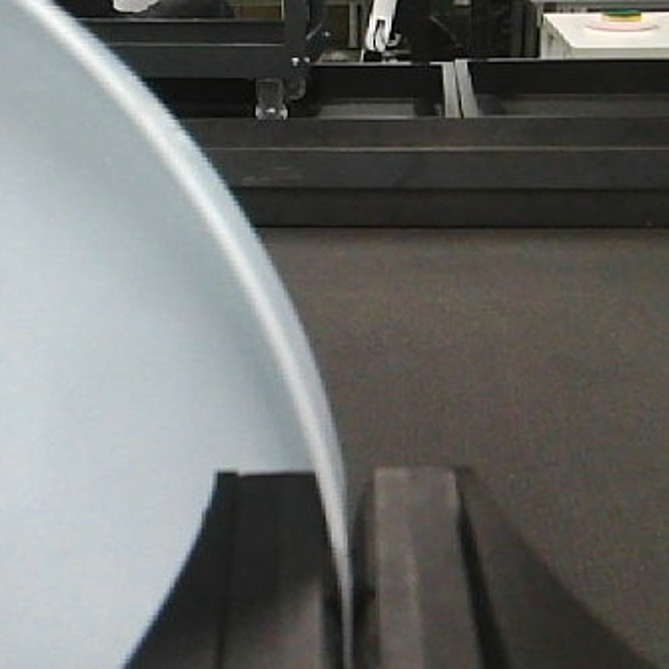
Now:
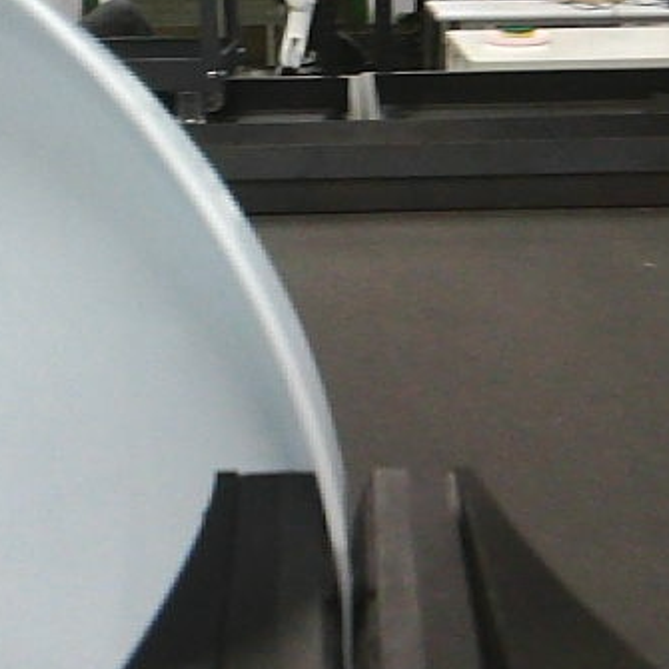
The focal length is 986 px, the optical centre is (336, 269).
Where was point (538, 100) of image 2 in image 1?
[648, 92]
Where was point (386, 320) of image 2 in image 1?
[499, 363]
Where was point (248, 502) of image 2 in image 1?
on the gripper
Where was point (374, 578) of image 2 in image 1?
on the gripper
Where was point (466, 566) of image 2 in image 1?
on the gripper
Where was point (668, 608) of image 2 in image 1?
out of view
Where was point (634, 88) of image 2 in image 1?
out of view
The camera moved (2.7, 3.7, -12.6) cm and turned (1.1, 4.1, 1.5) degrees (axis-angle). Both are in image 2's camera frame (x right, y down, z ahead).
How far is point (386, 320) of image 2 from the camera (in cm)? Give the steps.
In image 1: (499, 363)
Lens distortion: small
With the camera's turn undone = (499, 363) rotated by (-1.1, -4.1, -1.5) degrees = (430, 378)
Disparity in y = 378 − 320 = 58 px
Pixels from centre = 378 − 269 = 109 px
Depth = (focal length × move down − pixels from centre × move ahead) ÷ disparity = (986 × 3.7 − 109 × (-12.6)) ÷ 58 = (3648.2 − (-1373.4)) ÷ 58 = 5021.6 ÷ 58 = 86.6 cm
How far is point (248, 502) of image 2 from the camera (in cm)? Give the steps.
In image 1: it moves with the camera, so can't triangulate
Estimated depth ≈ 10.1 cm
